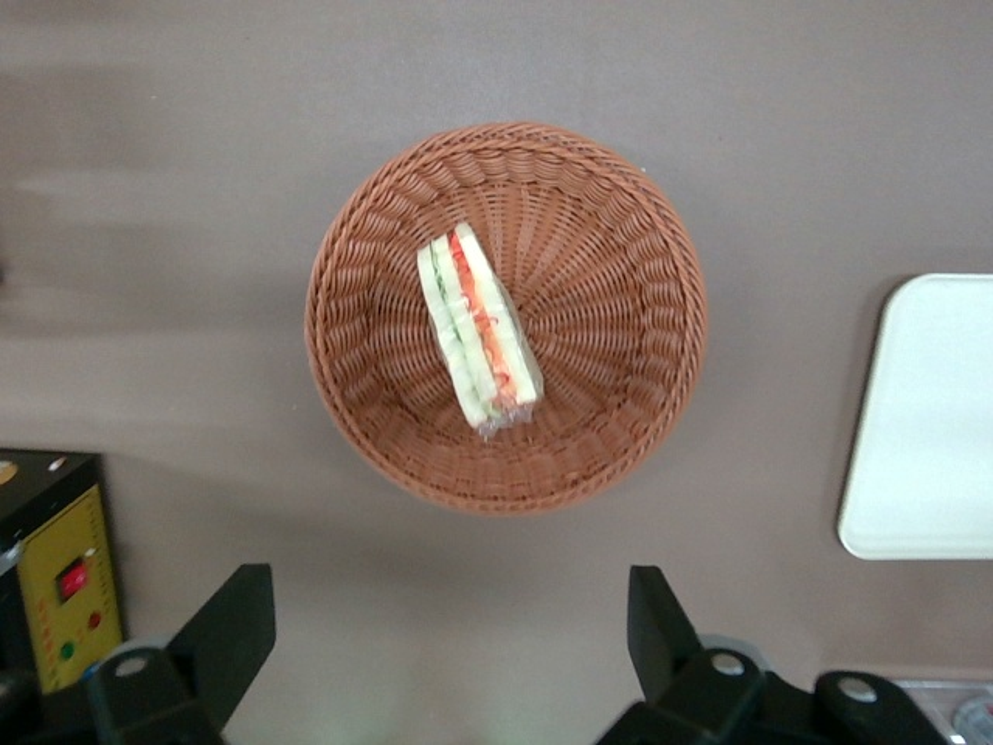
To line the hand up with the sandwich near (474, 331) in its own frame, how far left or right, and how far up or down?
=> Left by 4 millimetres, up by 45 millimetres.
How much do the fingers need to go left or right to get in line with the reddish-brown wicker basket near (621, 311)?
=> Right by 110 millimetres.
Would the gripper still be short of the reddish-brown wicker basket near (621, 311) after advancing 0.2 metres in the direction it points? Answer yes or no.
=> Yes.
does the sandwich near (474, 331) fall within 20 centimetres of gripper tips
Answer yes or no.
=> No.
